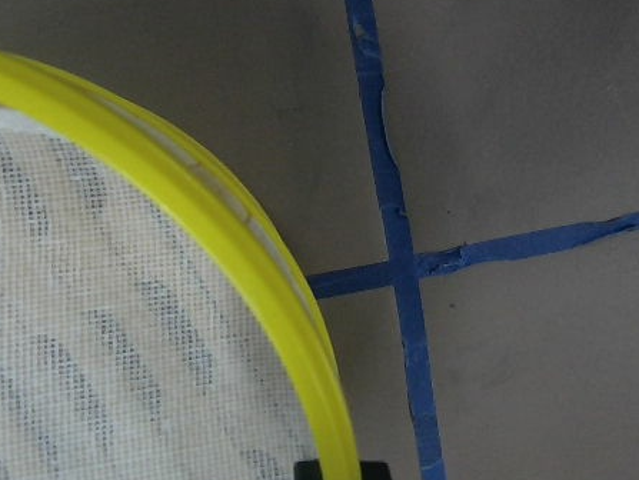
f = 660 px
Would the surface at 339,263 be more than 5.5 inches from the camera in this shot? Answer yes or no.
yes
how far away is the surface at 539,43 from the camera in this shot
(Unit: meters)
0.25
